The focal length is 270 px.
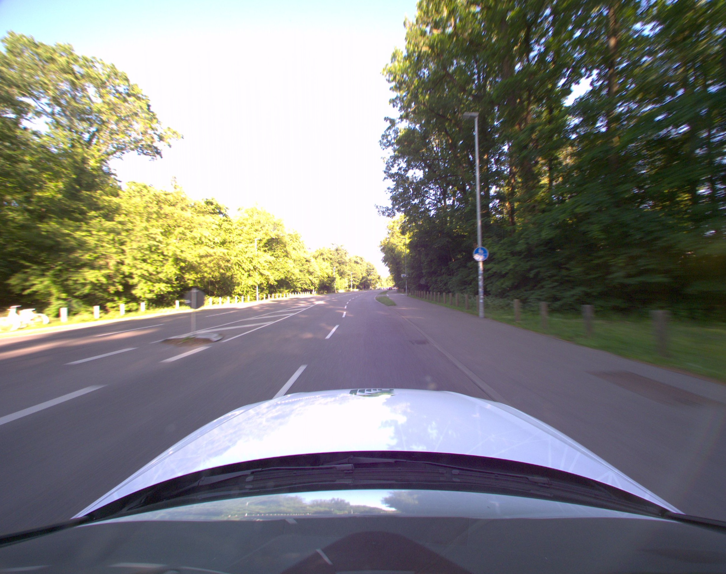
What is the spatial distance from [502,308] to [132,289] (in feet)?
80.8

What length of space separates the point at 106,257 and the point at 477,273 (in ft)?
81.0

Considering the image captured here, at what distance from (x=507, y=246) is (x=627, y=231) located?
176 inches

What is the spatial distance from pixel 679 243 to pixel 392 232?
57.8 metres

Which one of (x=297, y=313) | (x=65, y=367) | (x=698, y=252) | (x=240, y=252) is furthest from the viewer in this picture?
(x=240, y=252)

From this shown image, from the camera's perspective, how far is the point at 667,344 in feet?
18.4

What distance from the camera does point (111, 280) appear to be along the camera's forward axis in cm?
1765

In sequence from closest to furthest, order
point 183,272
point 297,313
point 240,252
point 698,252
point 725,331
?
point 725,331, point 698,252, point 297,313, point 183,272, point 240,252

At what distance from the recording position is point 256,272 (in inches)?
1420

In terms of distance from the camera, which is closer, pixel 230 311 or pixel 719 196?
pixel 719 196

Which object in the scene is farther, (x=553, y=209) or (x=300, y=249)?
(x=300, y=249)

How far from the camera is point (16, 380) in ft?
15.7

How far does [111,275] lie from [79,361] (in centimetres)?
1598

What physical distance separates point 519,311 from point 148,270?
901 inches

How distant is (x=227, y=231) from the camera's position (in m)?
38.1

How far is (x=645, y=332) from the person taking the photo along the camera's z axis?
692 centimetres

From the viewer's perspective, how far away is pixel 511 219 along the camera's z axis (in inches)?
678

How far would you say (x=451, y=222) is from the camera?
1763 cm

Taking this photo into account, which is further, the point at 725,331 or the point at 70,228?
the point at 70,228

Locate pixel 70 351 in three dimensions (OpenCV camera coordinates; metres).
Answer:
(-7.60, 1.65, 6.94)

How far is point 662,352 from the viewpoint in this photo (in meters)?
4.86

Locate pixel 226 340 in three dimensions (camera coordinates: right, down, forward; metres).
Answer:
(-4.22, 1.63, 8.09)

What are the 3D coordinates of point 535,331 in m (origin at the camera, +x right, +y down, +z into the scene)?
(4.90, 1.33, 7.97)
